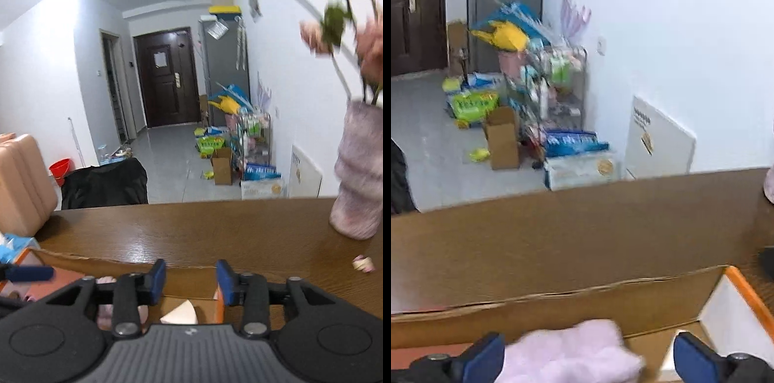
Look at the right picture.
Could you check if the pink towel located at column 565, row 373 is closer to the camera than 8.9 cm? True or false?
False
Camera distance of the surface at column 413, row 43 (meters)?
3.789 m
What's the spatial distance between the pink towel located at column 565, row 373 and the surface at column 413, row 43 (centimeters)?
450.4 cm
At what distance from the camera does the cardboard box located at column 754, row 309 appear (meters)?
0.241 m
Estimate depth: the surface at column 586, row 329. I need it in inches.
9.8 in
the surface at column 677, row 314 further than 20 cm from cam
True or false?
True
